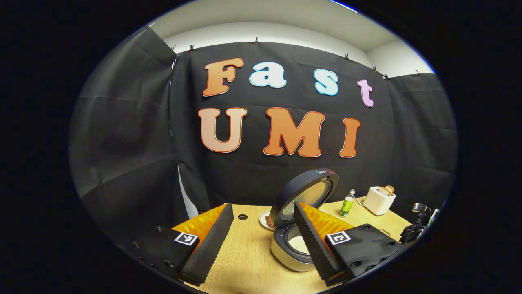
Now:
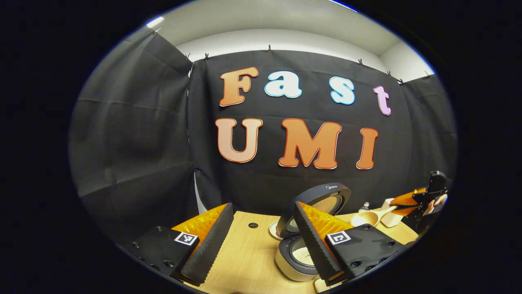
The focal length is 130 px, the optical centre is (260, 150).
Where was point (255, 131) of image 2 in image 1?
[239, 121]
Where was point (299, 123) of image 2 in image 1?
[284, 112]
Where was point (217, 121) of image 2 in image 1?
[200, 112]
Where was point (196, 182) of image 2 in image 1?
[180, 175]
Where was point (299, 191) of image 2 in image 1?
[286, 179]
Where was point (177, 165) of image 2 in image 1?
[161, 159]
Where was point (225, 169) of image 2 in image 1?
[209, 160]
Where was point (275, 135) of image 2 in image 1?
[260, 124]
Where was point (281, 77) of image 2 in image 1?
[266, 68]
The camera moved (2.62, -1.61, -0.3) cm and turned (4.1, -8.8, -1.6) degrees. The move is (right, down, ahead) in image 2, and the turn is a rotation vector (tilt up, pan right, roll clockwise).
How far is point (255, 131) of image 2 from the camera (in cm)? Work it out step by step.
Match in image 1: (239, 121)
Lens distortion: small
Without the rotation = (239, 121) rotated by (-4.1, 8.8, 1.6) degrees = (260, 131)
Disparity in x = 260 − 255 = 5 px, too small to triangulate
Estimated depth ≈ 79.9 cm
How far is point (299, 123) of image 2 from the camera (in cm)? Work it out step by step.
Match in image 1: (284, 112)
Lens distortion: too large to triangulate
Estimated depth ≈ 73.6 cm
